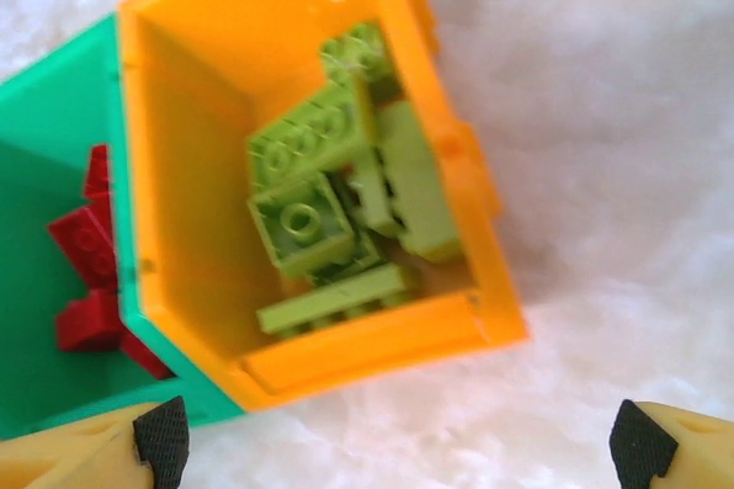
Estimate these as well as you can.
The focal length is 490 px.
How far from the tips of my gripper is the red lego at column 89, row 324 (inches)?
About 8.4 inches straight-line.
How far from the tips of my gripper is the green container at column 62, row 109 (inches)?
About 10.0 inches straight-line.
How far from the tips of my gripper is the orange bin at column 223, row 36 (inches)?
About 8.0 inches straight-line.
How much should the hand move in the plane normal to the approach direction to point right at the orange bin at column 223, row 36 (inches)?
The gripper should go 3.1 inches to the left and 2.4 inches up.
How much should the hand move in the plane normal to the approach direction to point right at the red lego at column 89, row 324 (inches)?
The in-plane displacement from the gripper axis to the red lego at column 89, row 324 amounts to 6.0 inches to the left and 2.7 inches down.
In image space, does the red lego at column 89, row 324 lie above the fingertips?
Yes.
